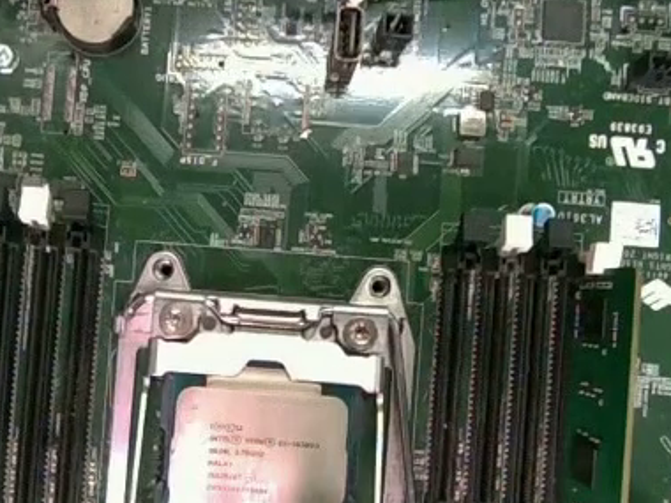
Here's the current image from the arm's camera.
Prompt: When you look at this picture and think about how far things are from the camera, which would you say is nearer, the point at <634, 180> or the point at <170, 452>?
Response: the point at <170, 452>

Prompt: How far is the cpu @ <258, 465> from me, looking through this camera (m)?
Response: 0.170 meters

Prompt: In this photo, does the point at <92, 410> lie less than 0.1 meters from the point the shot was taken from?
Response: no

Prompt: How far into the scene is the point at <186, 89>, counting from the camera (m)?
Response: 0.183 meters

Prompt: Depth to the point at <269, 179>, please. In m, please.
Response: 0.184 meters

